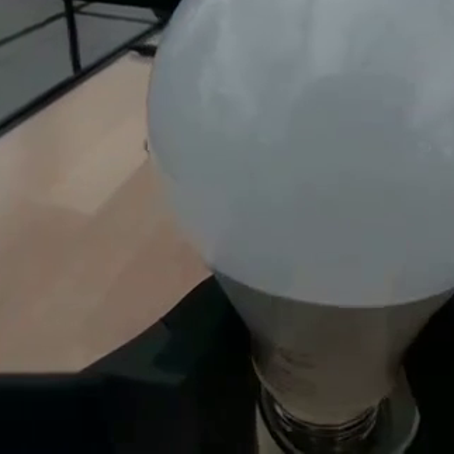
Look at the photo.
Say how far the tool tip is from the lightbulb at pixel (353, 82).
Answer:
approx 67 millimeters
